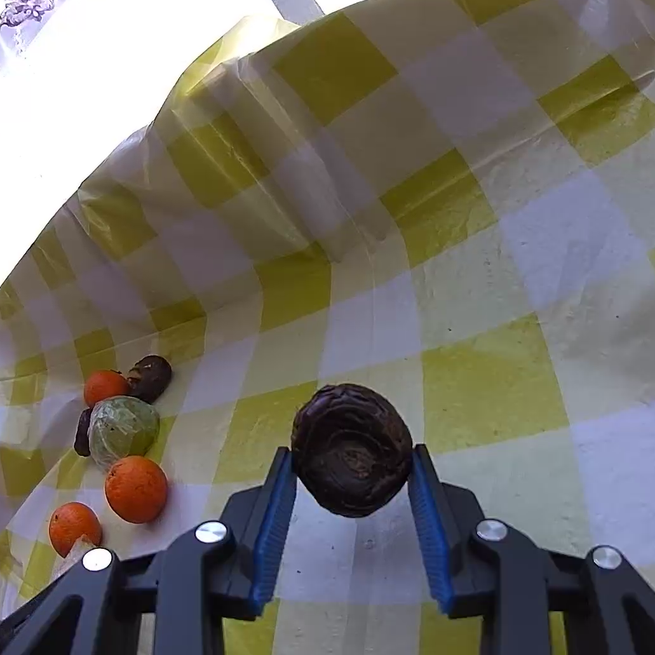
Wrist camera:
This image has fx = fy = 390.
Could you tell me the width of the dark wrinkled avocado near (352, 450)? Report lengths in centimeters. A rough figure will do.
approximately 4 centimeters
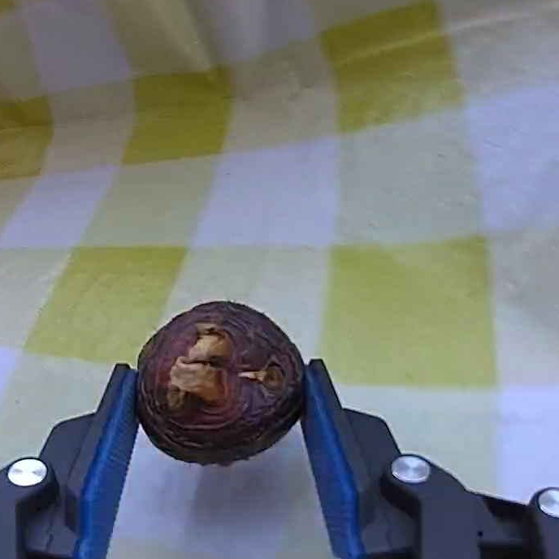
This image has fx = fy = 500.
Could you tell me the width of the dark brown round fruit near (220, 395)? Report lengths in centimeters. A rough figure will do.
approximately 4 centimeters
